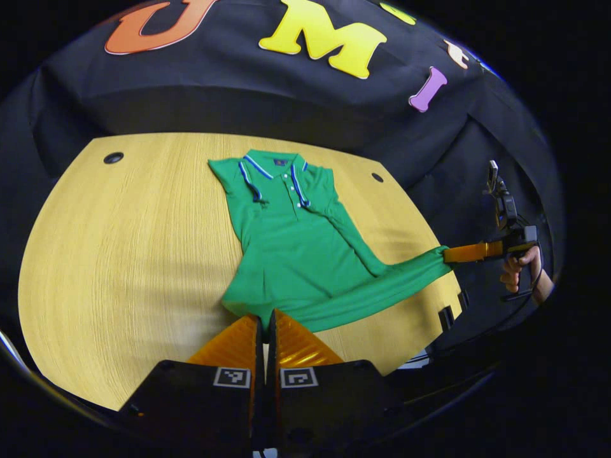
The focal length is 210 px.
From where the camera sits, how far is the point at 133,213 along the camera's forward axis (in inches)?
10.05

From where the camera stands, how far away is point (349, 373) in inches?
2.48

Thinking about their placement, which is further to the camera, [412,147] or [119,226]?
[412,147]

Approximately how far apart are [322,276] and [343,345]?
0.14 meters

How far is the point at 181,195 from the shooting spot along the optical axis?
322 millimetres

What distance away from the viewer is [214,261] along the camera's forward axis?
272 mm

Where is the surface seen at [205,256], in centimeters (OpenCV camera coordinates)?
(-14.6, 4.7, 27.0)

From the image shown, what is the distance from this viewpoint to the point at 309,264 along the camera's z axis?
1.099ft

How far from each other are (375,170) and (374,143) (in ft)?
0.40

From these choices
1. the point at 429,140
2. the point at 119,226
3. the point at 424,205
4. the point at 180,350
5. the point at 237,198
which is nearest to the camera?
the point at 180,350

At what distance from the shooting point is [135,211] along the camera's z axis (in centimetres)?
25.9

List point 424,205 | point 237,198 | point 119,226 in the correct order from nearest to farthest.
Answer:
point 119,226 → point 237,198 → point 424,205

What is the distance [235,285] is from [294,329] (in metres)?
0.17

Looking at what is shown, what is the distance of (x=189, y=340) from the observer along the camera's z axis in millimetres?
185

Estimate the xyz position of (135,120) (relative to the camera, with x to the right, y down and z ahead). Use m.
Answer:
(-0.443, -0.351, 0.328)

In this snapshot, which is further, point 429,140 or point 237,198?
point 429,140

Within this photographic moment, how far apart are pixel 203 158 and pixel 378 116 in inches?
22.75

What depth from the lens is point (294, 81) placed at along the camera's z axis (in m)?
0.43

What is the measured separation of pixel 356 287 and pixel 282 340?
0.27 m

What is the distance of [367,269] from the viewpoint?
381 millimetres

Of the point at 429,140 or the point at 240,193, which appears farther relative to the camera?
the point at 429,140

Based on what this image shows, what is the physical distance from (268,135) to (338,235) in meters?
0.42

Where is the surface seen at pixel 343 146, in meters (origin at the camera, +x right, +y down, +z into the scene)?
(0.151, -0.343, 0.692)
